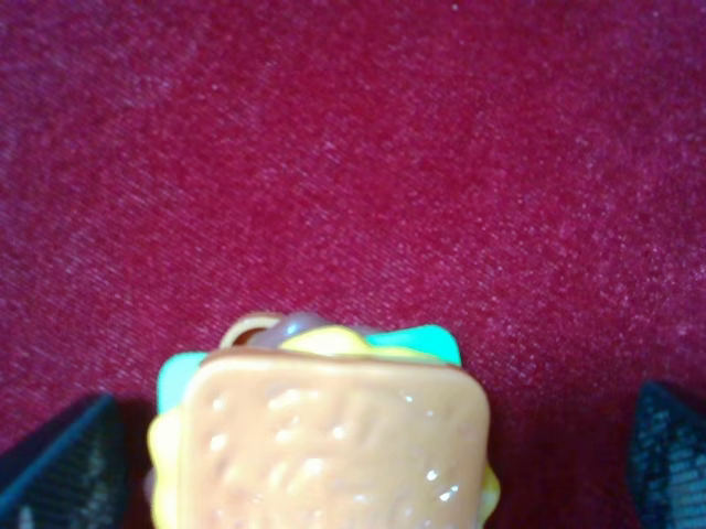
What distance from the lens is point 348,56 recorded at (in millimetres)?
120

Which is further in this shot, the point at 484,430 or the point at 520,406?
the point at 520,406

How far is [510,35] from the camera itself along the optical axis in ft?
0.402

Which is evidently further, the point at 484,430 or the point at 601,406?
the point at 601,406

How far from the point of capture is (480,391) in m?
0.101

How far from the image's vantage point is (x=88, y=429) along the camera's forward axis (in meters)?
0.110

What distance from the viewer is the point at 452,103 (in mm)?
123

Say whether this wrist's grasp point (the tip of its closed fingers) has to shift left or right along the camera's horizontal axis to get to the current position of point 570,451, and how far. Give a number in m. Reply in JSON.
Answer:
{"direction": "right", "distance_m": 0.038}

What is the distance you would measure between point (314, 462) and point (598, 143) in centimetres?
7.8

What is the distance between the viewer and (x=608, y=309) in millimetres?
129

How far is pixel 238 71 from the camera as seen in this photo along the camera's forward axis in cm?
11.9

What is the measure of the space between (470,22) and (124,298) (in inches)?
3.16

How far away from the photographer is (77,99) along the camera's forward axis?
0.117 meters

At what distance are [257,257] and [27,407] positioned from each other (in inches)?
1.95

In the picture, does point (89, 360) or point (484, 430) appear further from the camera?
point (89, 360)

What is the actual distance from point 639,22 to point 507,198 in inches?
1.58

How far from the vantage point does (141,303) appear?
0.398ft

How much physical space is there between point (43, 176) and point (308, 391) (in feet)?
0.204

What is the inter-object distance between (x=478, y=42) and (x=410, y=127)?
0.064ft

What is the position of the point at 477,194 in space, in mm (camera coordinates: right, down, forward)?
(24, -14, 125)

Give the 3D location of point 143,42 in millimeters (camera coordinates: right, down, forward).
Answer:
(-36, -39, 117)

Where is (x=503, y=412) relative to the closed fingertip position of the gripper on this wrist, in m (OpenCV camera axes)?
(0.025, -0.003, 0.009)

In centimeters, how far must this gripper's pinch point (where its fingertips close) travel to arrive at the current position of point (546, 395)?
3.5

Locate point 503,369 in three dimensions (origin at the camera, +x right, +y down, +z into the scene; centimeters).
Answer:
(2.9, 2.0, 12.8)
